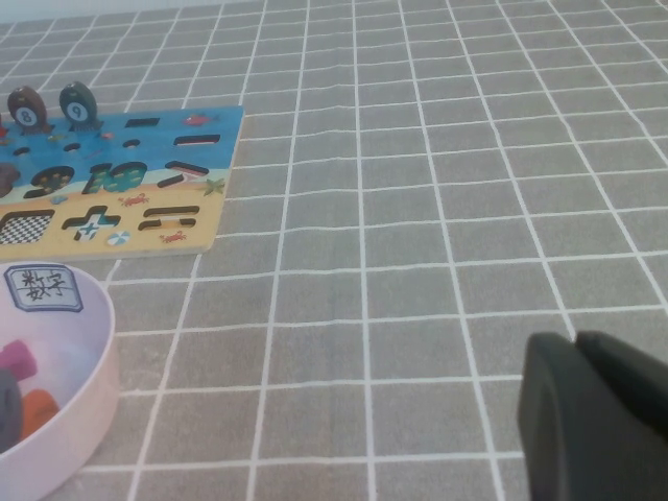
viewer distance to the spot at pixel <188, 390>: 29.1 cm
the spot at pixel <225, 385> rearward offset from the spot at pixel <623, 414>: 21.0 cm
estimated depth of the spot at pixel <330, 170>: 42.2 cm
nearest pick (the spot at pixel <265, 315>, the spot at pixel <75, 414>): the spot at pixel <75, 414>
